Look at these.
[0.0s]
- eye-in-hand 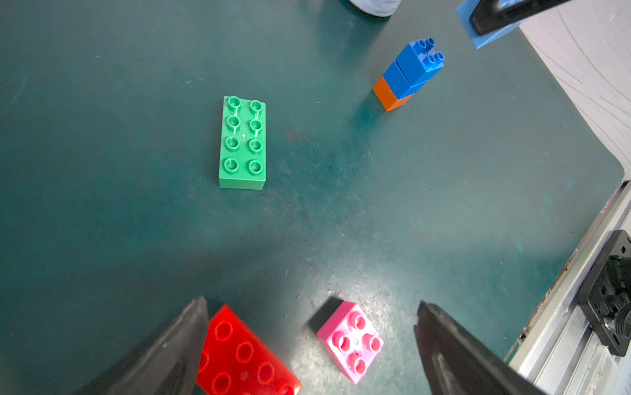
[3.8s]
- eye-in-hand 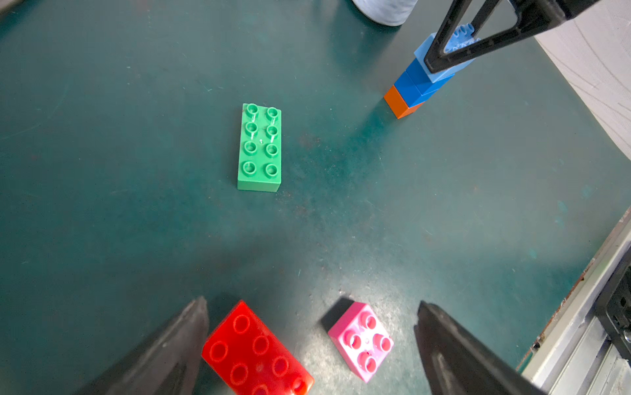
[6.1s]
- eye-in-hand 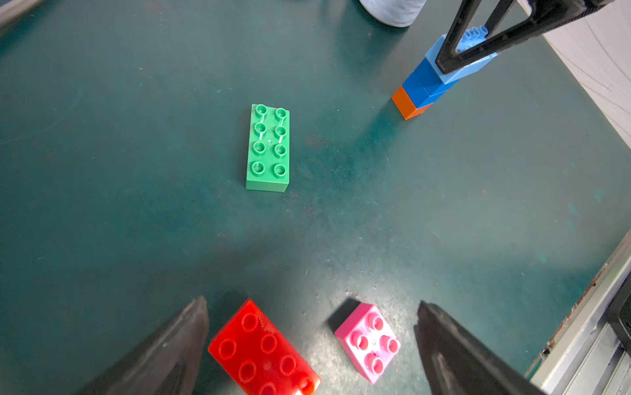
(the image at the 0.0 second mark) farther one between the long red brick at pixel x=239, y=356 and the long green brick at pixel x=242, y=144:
long green brick
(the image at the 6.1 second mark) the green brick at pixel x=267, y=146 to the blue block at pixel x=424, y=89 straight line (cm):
16.9
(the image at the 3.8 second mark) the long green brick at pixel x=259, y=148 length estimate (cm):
6.6
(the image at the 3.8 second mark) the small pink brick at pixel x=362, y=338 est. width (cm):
3.3
